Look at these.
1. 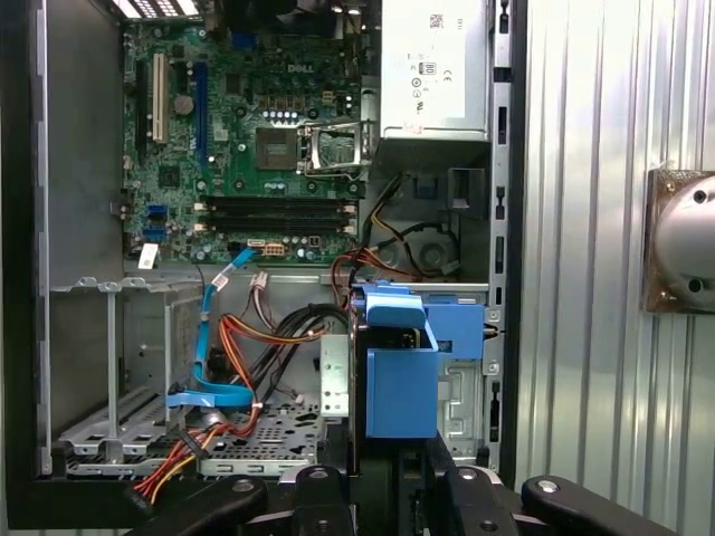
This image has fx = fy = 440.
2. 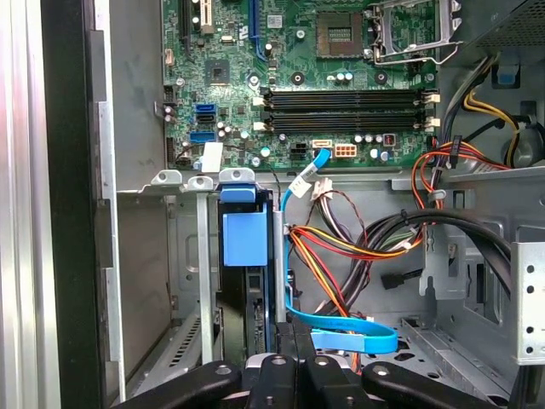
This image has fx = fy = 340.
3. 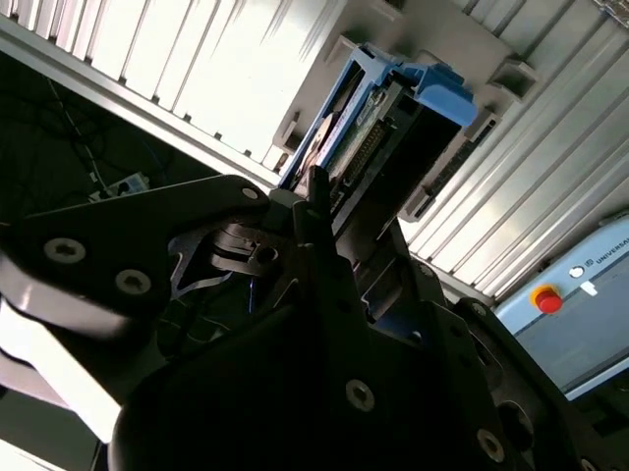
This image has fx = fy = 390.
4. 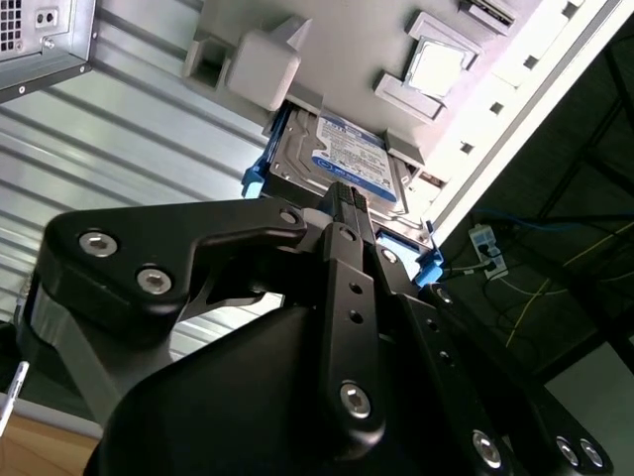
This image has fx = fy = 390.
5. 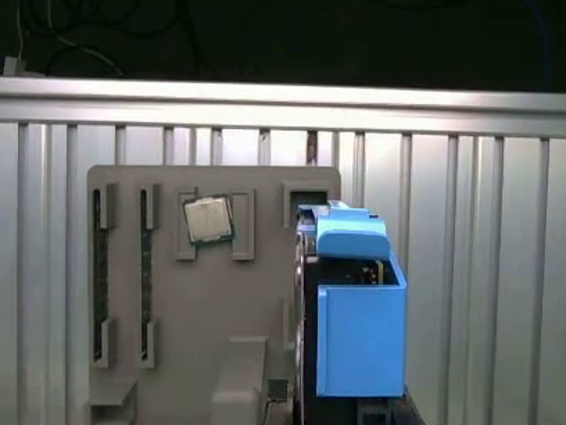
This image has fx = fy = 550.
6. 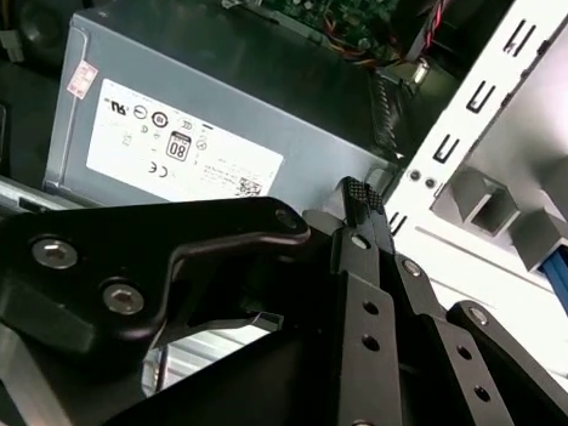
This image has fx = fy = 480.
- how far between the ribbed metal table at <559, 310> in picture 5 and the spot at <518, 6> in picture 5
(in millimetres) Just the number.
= 1039
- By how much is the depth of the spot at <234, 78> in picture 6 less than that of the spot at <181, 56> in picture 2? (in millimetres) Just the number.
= 99
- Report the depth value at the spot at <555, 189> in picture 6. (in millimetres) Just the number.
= 341
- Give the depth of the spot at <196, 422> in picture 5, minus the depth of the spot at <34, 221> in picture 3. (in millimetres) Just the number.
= 399
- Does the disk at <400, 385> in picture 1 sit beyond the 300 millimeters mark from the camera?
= No
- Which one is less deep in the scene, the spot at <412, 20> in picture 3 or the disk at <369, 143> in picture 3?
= disk at <369, 143> in picture 3
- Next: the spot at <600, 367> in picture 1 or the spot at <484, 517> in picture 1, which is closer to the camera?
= spot at <484, 517> in picture 1
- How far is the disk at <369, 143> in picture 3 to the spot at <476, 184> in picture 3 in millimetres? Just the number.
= 396
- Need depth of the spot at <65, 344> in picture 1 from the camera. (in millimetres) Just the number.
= 345
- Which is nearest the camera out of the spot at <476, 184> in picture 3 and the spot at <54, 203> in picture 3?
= spot at <476, 184> in picture 3
